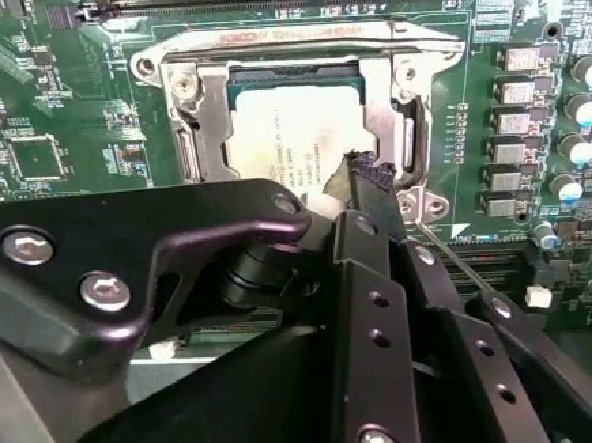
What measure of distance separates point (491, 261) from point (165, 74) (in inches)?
5.28

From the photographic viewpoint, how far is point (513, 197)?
7.25 inches

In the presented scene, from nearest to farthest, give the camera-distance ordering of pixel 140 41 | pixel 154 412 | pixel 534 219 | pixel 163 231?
pixel 154 412 → pixel 163 231 → pixel 140 41 → pixel 534 219

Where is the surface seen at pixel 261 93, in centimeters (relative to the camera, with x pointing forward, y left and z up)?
(16.5, 1.0, 3.9)

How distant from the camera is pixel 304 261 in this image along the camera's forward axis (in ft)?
0.368

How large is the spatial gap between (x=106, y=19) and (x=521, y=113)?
131mm

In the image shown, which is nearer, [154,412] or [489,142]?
[154,412]

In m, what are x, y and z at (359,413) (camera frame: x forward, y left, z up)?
(0.067, -0.008, -0.024)

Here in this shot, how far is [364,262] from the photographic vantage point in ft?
0.351

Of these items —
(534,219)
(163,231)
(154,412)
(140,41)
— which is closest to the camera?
(154,412)

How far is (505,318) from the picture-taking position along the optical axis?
0.113m

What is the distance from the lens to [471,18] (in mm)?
159

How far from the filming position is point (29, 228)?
7.6 centimetres

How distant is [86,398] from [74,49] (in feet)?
0.434

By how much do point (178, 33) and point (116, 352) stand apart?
0.120m

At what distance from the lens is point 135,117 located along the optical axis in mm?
180

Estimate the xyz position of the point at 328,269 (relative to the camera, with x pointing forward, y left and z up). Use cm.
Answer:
(10.6, -0.7, -1.0)

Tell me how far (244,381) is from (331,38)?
11.9cm

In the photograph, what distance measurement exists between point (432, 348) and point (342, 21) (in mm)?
105

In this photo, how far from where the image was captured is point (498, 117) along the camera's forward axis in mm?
168

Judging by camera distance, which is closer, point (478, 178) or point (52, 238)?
point (52, 238)

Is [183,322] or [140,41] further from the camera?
[140,41]

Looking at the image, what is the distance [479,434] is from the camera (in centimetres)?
7.6
